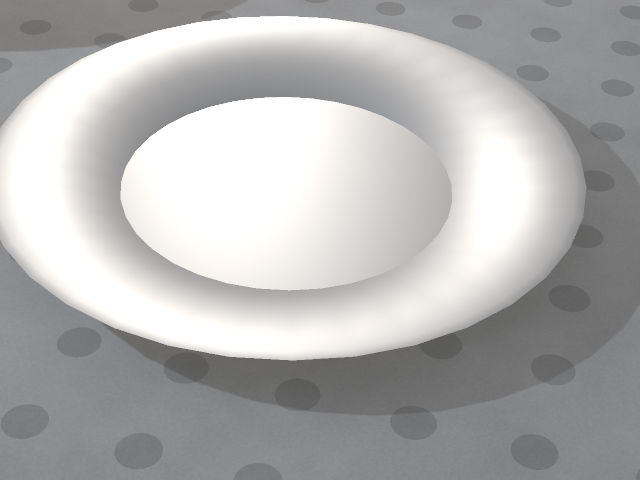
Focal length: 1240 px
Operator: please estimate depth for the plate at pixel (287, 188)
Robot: 0.389 meters.
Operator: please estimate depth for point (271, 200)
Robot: 0.384 meters.
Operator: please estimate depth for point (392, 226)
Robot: 0.375 meters.
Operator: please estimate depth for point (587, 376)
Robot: 0.332 meters.
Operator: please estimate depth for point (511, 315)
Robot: 0.351 meters.
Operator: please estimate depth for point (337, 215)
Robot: 0.379 meters.
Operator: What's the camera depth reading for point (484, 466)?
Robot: 0.306 meters.
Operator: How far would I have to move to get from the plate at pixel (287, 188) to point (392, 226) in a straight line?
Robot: 0.037 meters.
